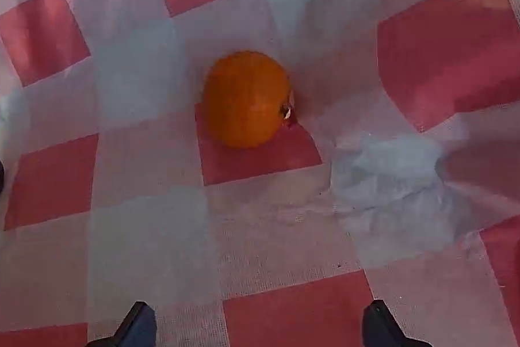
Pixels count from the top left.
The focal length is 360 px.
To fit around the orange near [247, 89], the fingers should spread 3.9 centimeters.
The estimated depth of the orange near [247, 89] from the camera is 14.3 centimeters.
